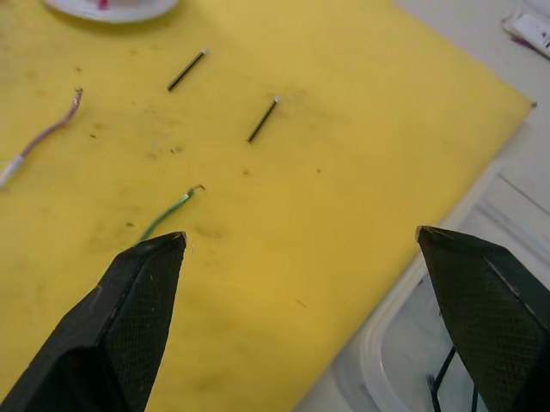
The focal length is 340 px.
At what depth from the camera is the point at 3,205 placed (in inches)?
6.88

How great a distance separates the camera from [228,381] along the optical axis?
6.01 inches

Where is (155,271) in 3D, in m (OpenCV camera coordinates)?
(-0.028, 0.016, 0.079)

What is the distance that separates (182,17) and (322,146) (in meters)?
0.170

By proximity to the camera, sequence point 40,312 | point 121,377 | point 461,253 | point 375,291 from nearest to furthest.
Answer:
1. point 121,377
2. point 461,253
3. point 40,312
4. point 375,291

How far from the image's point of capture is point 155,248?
0.268 ft

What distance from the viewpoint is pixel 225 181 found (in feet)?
0.687

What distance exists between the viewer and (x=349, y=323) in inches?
7.20

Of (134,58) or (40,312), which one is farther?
(134,58)

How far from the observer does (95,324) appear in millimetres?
59

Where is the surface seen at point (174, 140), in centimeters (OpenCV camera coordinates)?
(-6.6, -4.2, 21.9)

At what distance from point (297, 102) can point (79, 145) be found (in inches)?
6.05

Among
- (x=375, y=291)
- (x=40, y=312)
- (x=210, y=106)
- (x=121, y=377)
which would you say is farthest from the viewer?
(x=210, y=106)

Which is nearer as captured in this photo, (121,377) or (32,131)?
(121,377)

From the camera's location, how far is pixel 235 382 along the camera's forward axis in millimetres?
154

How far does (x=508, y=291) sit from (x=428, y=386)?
0.141 metres

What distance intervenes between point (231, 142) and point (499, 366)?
0.626ft

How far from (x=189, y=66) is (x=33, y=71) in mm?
105

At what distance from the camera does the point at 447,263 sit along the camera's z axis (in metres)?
0.088

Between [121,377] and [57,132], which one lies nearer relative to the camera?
[121,377]

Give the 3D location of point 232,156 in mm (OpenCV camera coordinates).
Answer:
(-28, -31, 220)

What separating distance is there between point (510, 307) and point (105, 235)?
17.9cm

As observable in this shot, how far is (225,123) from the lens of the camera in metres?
0.234
